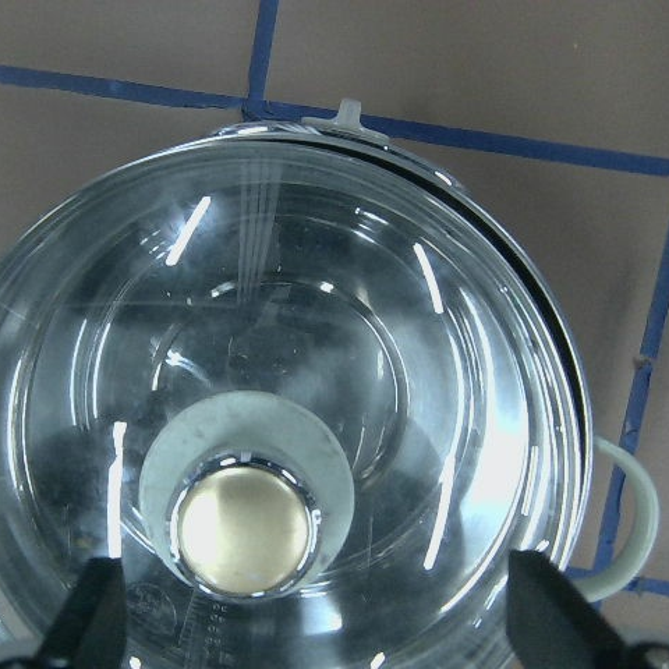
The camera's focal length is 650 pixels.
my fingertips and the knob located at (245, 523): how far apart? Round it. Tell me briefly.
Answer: Around 1 in to the knob located at (245, 523).
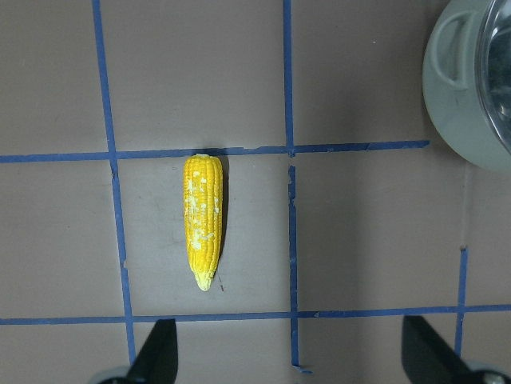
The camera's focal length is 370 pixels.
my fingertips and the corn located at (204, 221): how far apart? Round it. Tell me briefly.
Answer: Around 12 in to the corn located at (204, 221).
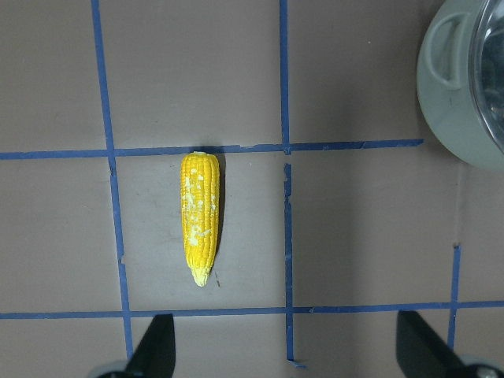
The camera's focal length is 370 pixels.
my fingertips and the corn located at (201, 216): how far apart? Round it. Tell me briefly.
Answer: Around 12 in to the corn located at (201, 216).
